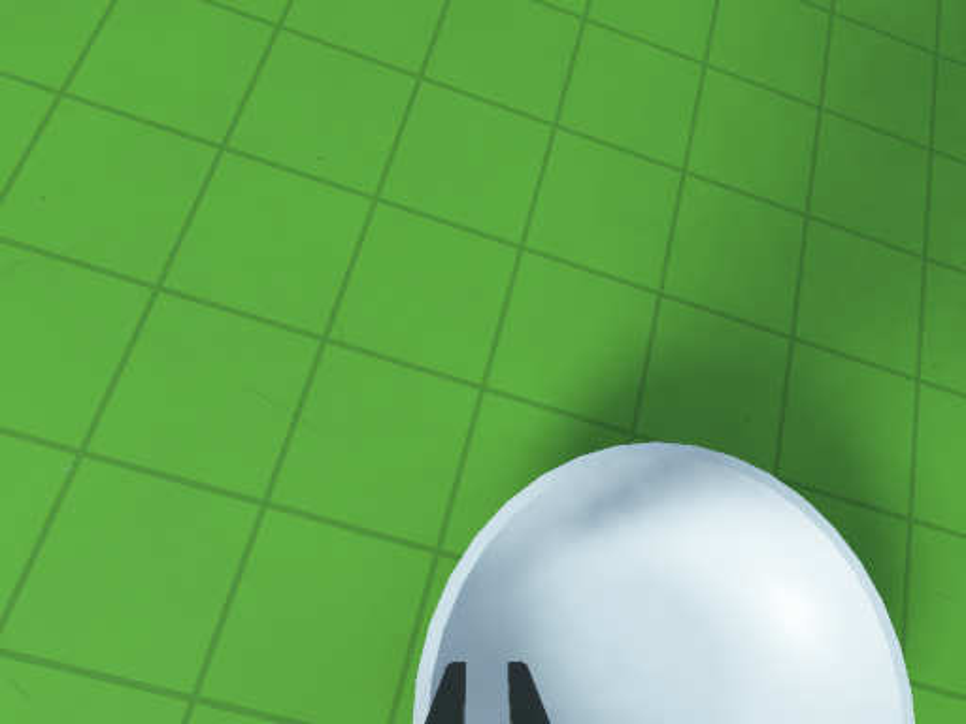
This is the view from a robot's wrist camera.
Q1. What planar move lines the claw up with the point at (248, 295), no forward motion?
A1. 2.5 in left and 2.9 in up

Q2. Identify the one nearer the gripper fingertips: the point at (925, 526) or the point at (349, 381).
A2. the point at (349, 381)

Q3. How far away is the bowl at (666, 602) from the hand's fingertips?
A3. ~2.3 in

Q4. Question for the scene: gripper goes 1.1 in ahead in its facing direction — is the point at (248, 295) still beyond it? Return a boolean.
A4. true

